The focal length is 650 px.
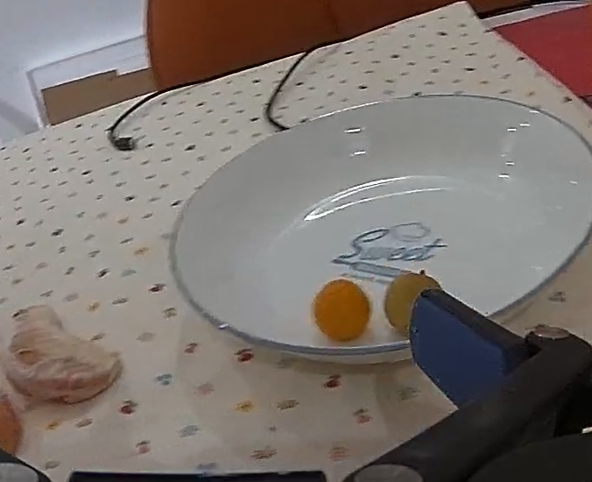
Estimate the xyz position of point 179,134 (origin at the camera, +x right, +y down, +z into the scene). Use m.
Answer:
(-0.093, -0.085, 0.511)

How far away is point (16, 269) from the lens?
1.301 ft

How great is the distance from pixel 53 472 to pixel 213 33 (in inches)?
21.18

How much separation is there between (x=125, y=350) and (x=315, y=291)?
95 mm

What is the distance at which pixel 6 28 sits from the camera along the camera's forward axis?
1643mm

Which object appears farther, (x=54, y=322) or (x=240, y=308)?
(x=54, y=322)

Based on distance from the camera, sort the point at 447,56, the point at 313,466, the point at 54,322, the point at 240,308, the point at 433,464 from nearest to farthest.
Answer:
the point at 433,464 → the point at 313,466 → the point at 240,308 → the point at 54,322 → the point at 447,56

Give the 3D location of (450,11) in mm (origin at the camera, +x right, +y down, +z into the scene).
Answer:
(151, -210, 581)

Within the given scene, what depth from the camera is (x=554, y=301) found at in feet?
0.873

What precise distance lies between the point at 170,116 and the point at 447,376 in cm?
47.5

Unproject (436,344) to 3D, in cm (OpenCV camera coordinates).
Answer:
(2.7, 2.0, 12.1)

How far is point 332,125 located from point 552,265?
0.575 ft

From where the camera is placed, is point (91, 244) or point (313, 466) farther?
point (91, 244)

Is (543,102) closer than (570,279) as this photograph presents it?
No

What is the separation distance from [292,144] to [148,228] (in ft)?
0.345

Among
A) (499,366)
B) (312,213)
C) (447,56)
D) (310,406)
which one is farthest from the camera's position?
(447,56)

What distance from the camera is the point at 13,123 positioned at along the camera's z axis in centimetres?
175.9

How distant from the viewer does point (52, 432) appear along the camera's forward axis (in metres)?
0.266

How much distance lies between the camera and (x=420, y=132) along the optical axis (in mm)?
364

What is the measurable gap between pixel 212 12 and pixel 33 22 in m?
1.213

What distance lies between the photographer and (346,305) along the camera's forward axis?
10.34 inches

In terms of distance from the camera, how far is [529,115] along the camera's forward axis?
0.328 metres

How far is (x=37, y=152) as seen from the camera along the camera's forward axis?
56.6cm
